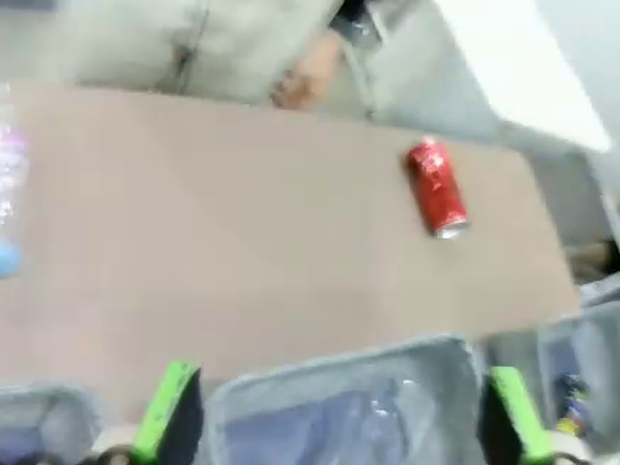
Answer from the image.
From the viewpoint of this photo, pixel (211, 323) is 47 cm away.
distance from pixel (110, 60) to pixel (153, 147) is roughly 25 cm
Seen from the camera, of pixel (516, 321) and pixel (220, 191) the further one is pixel (516, 321).
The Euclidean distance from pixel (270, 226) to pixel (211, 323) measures 13 cm.
